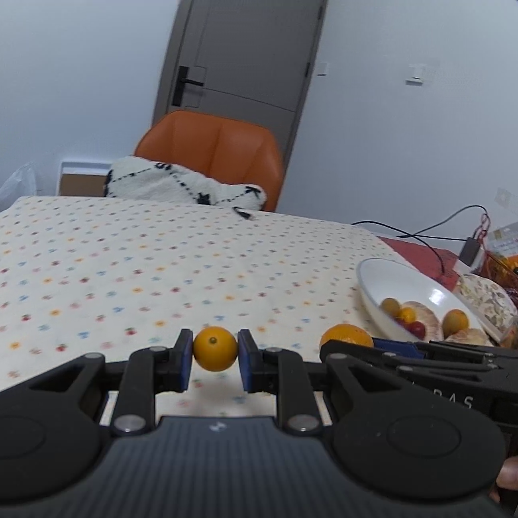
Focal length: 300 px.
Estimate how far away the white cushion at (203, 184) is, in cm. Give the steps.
True span ≈ 45.7 cm
Edge pixels: (108, 175), (264, 190)
Apparent span = sqrt((264 - 108)^2 + (190 - 175)^2) = 157 px
Depth = focal length * true span / apparent span = 300 * 45.7 / 157 = 87.3 cm
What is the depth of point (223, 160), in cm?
91.8
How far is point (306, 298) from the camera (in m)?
0.315
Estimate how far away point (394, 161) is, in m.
1.010
